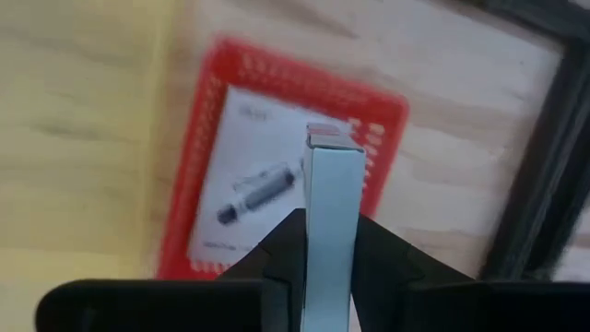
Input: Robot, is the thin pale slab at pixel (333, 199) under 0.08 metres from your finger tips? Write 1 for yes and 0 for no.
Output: 1
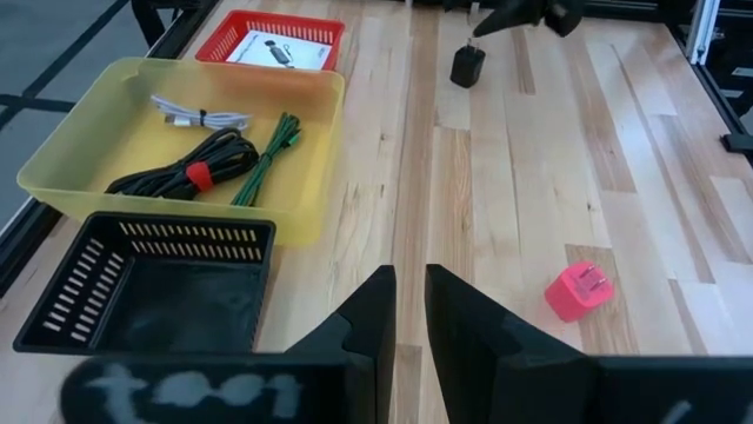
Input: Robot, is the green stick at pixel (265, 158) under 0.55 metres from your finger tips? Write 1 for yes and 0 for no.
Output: 1
